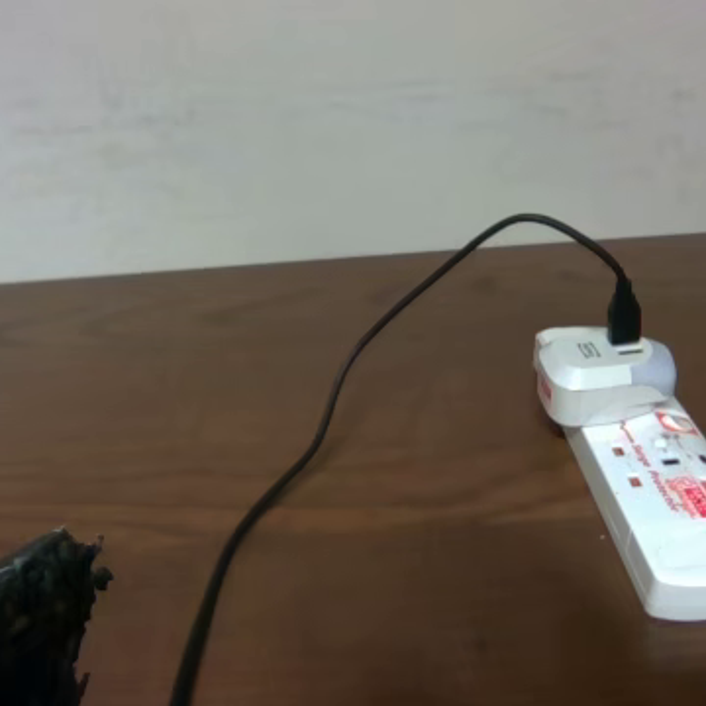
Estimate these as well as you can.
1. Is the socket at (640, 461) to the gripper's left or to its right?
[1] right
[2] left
1
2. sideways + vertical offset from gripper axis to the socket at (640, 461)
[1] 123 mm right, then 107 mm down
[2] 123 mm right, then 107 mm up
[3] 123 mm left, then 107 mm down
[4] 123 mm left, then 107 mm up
1
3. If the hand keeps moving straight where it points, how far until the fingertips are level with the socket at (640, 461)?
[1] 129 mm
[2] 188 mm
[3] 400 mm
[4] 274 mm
2
